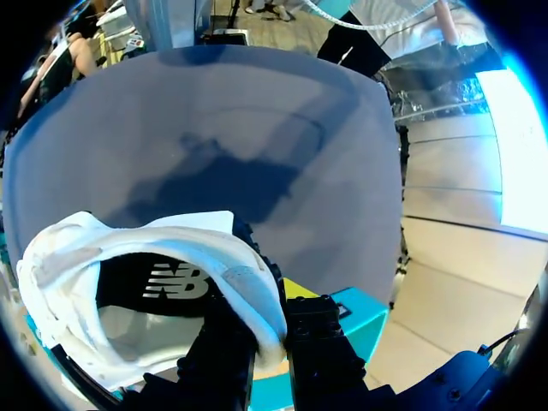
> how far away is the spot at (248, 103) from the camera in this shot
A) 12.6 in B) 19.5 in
A
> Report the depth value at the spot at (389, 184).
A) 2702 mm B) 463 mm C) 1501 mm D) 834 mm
B
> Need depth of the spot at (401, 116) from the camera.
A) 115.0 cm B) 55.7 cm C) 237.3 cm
A
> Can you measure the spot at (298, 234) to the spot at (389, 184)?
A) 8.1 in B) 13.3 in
B
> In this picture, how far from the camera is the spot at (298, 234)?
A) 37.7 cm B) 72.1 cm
A
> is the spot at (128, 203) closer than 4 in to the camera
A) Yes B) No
B
